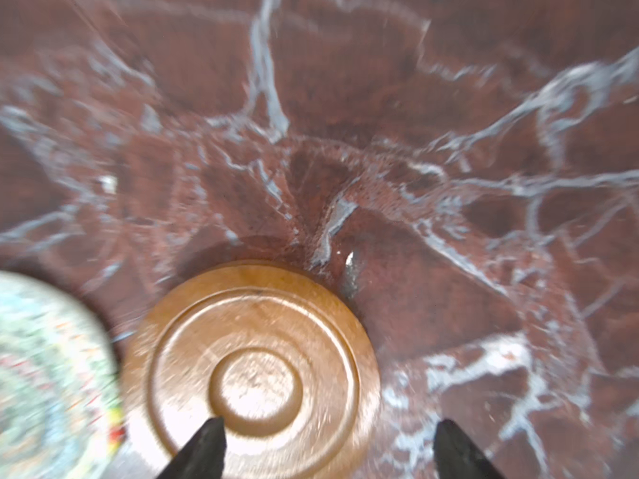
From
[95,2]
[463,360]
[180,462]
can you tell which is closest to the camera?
[180,462]

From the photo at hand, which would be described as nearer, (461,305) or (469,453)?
(469,453)

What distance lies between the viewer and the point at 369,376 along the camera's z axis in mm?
137

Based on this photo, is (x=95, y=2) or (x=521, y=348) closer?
(x=95, y=2)

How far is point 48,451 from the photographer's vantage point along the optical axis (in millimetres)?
139

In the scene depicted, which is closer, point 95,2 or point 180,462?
point 180,462

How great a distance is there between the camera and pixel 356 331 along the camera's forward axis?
0.133 m

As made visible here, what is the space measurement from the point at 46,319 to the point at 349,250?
12.6 centimetres

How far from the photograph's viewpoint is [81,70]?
125 mm

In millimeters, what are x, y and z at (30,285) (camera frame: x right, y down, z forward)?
(-115, 17, 129)

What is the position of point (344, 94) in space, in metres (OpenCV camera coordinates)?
(0.010, -0.054, 0.130)

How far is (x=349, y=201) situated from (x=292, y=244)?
0.096 ft

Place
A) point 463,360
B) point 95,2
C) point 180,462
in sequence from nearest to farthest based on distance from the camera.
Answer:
point 180,462
point 95,2
point 463,360

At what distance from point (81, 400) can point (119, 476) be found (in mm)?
43

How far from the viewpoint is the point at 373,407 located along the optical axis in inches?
5.48

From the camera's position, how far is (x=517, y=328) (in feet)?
0.484

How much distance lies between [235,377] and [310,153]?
3.68 inches

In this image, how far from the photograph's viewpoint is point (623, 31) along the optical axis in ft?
0.433

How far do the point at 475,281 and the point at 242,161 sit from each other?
0.113 meters

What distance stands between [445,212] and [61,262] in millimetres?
162

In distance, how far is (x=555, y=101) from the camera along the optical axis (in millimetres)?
135

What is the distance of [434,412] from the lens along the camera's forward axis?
0.151 metres

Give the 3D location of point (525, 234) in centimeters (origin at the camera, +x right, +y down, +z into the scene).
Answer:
(9.2, -0.2, 14.2)
